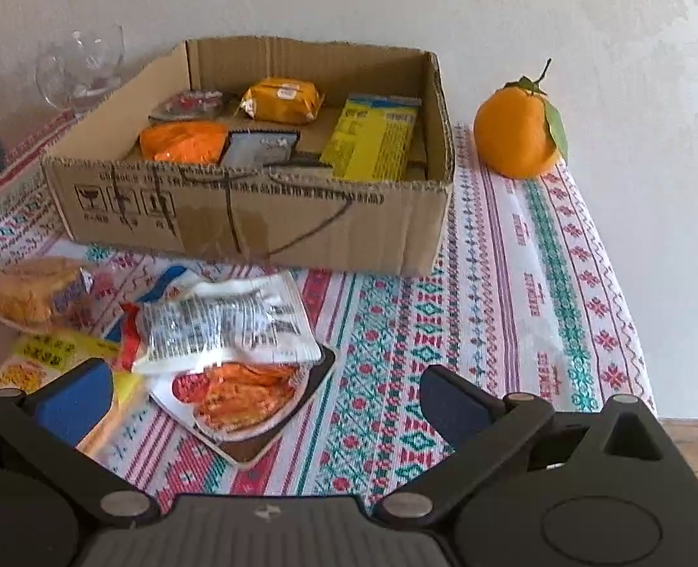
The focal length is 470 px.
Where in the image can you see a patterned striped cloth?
(507, 276)

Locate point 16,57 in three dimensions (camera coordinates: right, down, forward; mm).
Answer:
(-423, -296, 458)

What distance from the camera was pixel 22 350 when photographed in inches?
7.84

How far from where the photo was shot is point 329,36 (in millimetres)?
432

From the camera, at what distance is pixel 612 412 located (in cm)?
8.5

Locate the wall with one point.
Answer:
(668, 7)

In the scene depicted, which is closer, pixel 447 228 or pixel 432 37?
pixel 447 228

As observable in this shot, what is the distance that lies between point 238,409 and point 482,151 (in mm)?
313

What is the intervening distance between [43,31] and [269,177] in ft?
1.49

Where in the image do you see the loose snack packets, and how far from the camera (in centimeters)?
[219, 321], 22.2 centimeters

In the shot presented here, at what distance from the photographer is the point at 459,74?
17.48 inches

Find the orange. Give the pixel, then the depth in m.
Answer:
(518,136), 0.374 m

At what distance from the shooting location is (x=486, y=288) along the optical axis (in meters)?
0.30

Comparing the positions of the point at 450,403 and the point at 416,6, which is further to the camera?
the point at 416,6

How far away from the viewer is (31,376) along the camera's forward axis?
0.19 m

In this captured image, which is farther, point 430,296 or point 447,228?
point 447,228

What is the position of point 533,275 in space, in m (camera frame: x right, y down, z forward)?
(0.127, -0.004, 0.309)

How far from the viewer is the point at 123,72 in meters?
0.47

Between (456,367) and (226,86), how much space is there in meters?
0.37

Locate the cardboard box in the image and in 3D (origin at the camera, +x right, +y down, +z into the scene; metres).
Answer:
[258,211], at (-0.049, -0.039, 0.257)

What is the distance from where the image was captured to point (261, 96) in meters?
0.40

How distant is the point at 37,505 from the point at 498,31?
0.49 m
